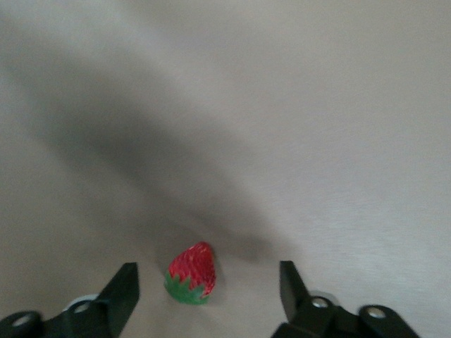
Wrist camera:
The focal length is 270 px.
Input: Does the red strawberry at [190, 281] measure less than 6 centimetres from side to side? Write 1 for yes and 0 for no.
Output: 1
